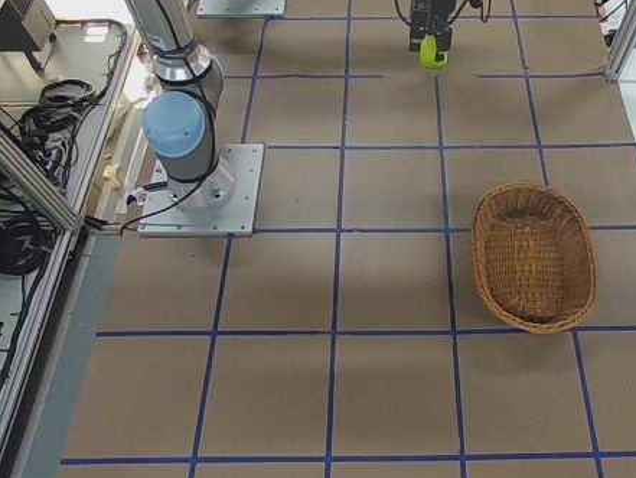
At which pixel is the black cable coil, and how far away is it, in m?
(19, 246), 1.970 m
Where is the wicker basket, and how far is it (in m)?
(534, 249), 1.136 m
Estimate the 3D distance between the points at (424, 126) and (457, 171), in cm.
16.2
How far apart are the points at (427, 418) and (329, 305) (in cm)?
29.7
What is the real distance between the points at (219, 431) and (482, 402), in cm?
48.7
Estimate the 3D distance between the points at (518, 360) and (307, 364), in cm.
40.8
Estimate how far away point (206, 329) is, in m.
1.07
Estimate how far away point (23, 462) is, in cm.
170.7
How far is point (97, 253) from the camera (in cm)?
208.6
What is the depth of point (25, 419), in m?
1.78
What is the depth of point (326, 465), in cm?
93.9
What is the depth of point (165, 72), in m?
1.07
